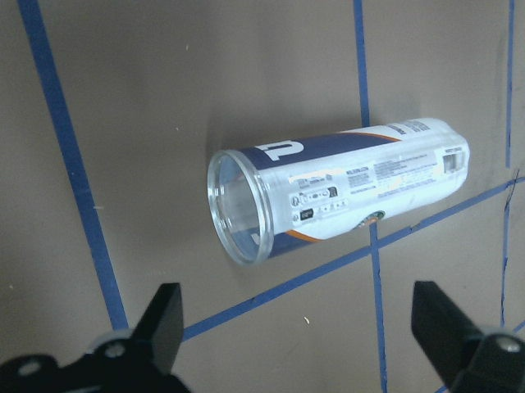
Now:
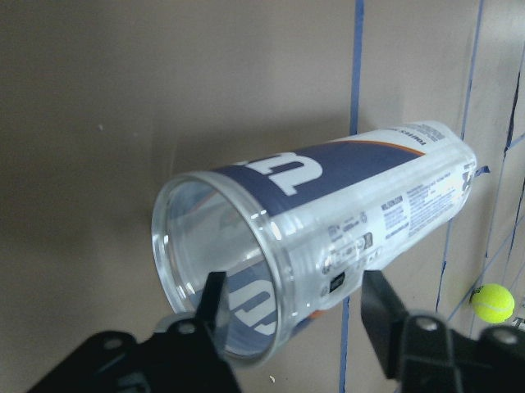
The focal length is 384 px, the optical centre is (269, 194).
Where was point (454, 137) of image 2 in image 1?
[444, 129]
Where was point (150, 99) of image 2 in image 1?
[204, 113]
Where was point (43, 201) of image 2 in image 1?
[147, 168]
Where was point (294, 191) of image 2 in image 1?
[278, 159]
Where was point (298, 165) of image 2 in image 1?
[287, 146]
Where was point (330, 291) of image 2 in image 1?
[302, 219]
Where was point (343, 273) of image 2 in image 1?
[311, 209]
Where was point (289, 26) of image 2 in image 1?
[299, 60]
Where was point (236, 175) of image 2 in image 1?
[246, 151]
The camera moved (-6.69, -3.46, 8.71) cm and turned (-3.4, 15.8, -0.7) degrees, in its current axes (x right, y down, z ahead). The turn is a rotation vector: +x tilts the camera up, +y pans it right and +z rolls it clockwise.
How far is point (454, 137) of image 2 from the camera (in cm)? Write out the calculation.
Same point in image 1: (444, 129)
Lens distortion: small
Without the rotation = (444, 129) rotated by (3.4, -15.8, 0.7) degrees = (330, 113)
Disparity in x = 330 − 454 = -124 px
Pixels from centre = 330 − 269 = 61 px
Depth = (focal length × move right − pixels from centre × move ahead) / disparity = (384 × (-6.69) − 61 × 8.71) / (-124) = (-2568.96 − 531.31) / (-124) = -3100.27 / (-124) = 25.0 cm
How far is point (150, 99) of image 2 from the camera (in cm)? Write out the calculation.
Same point in image 1: (204, 113)
Lens distortion: small
Without the rotation = (204, 113) rotated by (3.4, -15.8, 0.7) degrees = (86, 78)
Disparity in x = 86 − 150 = -64 px
Pixels from centre = 86 − 269 = -183 px
Depth = (focal length × move right − pixels from centre × move ahead) / disparity = (384 × (-6.69) − (-183) × 8.71) / (-64) = (-2568.96 − (-1593.93)) / (-64) = -975.03 / (-64) = 15.2 cm
